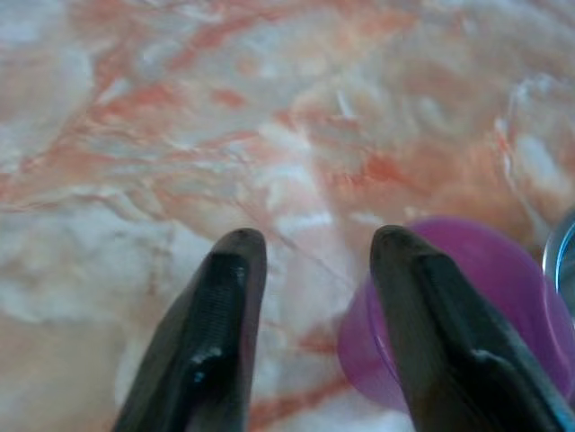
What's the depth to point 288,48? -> From the viewpoint of this photo, point 288,48 is 312 mm away.
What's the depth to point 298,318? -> From the viewpoint of this photo, point 298,318 is 197 mm away.
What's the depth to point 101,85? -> From the viewpoint of this photo, point 101,85 is 272 mm away.
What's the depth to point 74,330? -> From the viewpoint of this photo, point 74,330 is 185 mm away.
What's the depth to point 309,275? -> From the viewpoint of this photo, point 309,275 is 210 mm away.
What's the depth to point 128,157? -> From the viewpoint of this photo, point 128,157 is 241 mm away.
